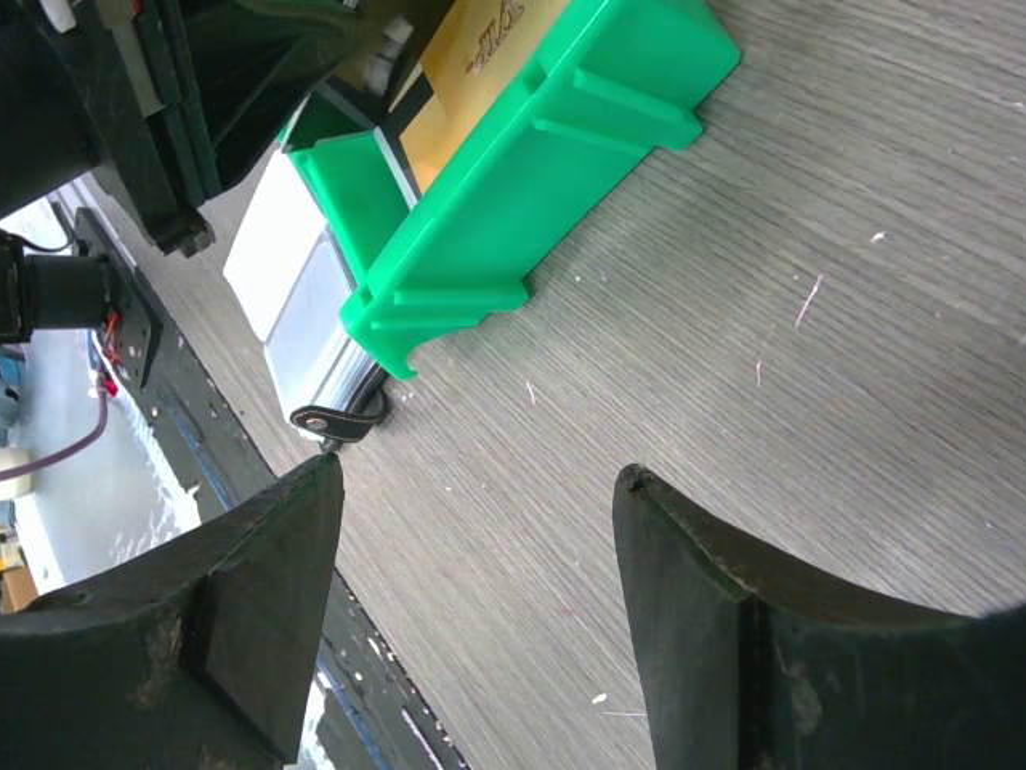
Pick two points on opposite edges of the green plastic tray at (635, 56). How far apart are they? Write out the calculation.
True span ≈ 15.9 cm
Edge pixels: (351, 265), (740, 54)
Apparent span = √((740 - 351)² + (265 - 54)²) = 443 px
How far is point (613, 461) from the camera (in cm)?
25.9
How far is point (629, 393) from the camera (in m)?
0.252
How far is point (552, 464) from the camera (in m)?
0.281
